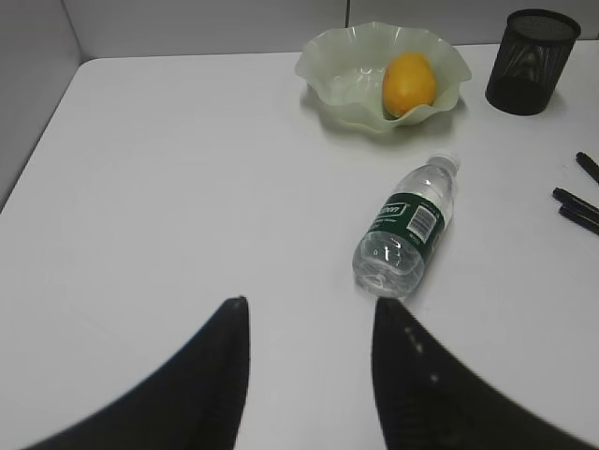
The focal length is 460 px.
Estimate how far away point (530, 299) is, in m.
0.40
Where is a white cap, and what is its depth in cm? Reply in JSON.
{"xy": [442, 159], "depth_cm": 49.1}
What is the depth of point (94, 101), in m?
0.61
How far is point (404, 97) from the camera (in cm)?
54.1
